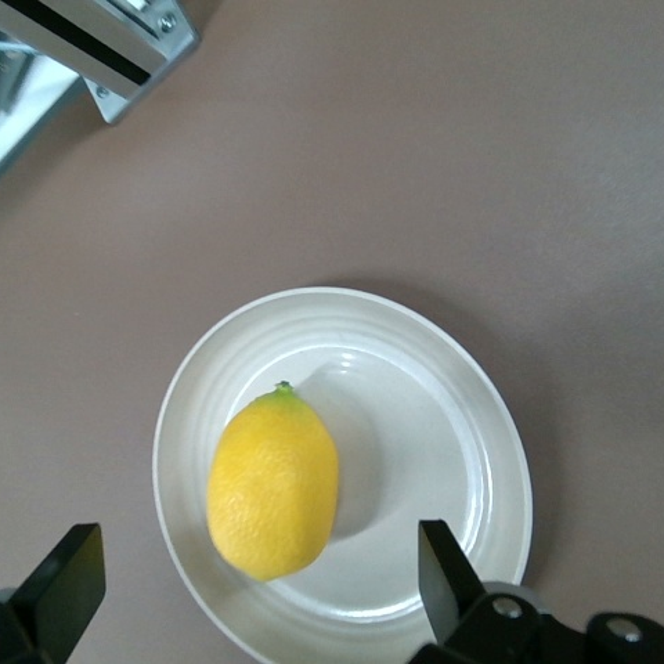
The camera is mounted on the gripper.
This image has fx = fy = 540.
For the fingers to line up with the plate located at [419, 422], the hand should shift 71 millimetres right.
The camera depth at the plate located at [419, 422] is 261 millimetres.
Distance from the fingertips to the lemon located at [271, 498]: 68 millimetres.
